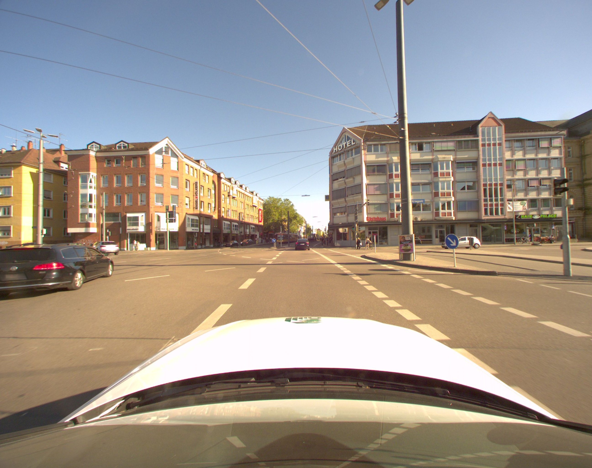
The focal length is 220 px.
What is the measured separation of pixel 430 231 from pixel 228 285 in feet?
136

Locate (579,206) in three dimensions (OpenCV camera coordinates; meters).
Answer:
(43.06, -4.08, 34.17)

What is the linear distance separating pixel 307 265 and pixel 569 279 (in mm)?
9186

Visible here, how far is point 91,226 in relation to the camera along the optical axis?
37.2 metres

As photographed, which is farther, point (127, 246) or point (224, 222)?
point (224, 222)

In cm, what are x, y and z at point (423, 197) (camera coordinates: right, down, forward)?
(1887, -535, 3390)

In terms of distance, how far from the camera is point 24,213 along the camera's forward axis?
1464 inches

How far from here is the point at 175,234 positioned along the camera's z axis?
145 ft

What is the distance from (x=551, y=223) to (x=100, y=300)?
50.3m

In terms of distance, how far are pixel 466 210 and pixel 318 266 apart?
33329 mm

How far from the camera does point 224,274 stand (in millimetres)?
9179

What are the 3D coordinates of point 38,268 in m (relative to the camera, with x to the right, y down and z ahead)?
(-6.67, 0.91, 5.66)

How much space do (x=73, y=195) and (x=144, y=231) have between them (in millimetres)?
13094

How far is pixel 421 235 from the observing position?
130 feet

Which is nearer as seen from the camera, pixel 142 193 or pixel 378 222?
pixel 378 222

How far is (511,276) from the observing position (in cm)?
729

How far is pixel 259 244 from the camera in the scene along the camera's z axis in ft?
178

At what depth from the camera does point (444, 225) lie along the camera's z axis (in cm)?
3364

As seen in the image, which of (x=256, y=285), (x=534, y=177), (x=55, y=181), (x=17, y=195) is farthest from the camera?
(x=55, y=181)

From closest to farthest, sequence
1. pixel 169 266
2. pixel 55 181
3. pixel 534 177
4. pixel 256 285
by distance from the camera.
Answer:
pixel 256 285 < pixel 169 266 < pixel 534 177 < pixel 55 181

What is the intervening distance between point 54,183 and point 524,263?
215 feet

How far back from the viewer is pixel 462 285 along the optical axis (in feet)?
20.8
